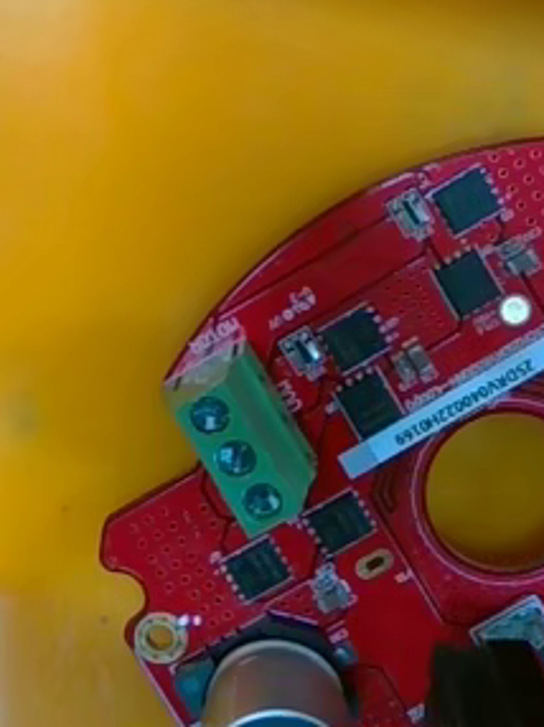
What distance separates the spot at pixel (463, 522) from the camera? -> 12.4 centimeters.
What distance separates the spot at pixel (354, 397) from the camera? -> 11.4 centimeters.
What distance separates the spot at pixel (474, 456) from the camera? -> 12.1 centimeters.
